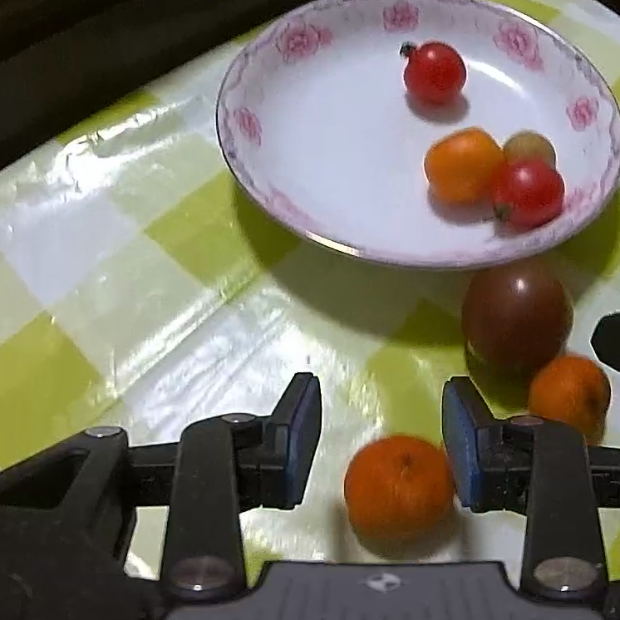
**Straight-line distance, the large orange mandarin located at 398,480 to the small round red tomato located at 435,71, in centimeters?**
Just about 18.6 cm.

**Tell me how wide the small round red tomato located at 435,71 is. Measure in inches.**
roughly 1.2 in

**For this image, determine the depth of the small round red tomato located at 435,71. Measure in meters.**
Roughly 0.281 m.

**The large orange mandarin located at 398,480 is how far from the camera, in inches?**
It's 6.7 in away.

